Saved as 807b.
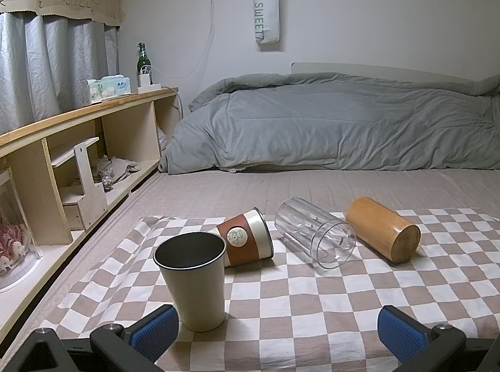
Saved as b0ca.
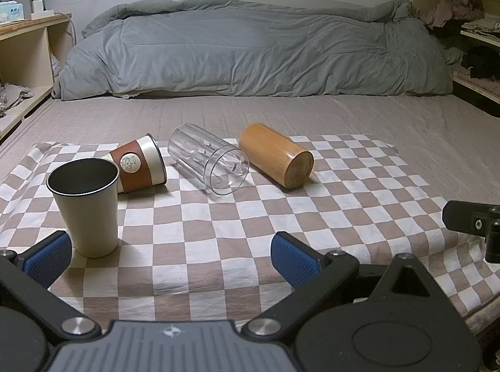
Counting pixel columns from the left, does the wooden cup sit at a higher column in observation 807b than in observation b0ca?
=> yes
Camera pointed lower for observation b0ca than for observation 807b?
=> yes
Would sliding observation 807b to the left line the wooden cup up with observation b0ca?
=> yes
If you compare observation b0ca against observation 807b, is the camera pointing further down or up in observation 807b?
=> up
